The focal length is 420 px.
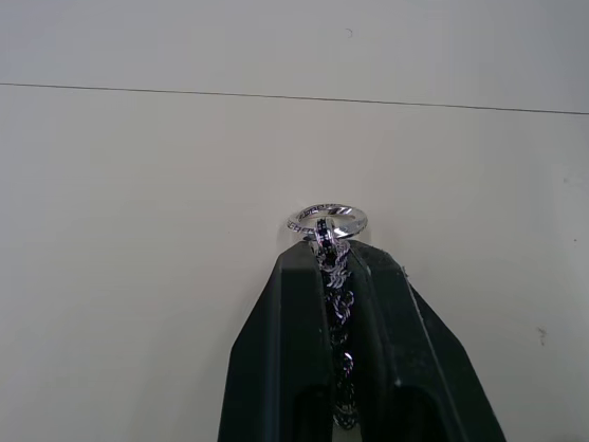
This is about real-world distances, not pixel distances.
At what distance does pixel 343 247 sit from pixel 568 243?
0.206 feet

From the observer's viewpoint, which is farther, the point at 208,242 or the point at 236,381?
the point at 208,242

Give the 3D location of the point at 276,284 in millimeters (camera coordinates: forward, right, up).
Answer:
(72, -3, -11)

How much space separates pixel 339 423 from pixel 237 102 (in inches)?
4.22

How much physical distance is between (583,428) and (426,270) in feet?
0.143

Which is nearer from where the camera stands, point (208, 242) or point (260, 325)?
point (260, 325)

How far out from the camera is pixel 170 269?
0.105 meters

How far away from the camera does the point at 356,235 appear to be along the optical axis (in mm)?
109

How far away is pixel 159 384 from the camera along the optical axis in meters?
0.090

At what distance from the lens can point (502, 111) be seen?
0.446 ft

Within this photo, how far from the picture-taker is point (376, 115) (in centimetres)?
13.6

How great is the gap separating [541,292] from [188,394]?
0.280 ft

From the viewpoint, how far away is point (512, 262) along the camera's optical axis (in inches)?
4.11

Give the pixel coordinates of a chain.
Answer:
[331, 251]

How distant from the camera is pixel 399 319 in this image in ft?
0.216

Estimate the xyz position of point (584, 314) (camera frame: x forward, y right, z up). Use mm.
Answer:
(97, 68, -22)

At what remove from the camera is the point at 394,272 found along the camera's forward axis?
7.4 cm
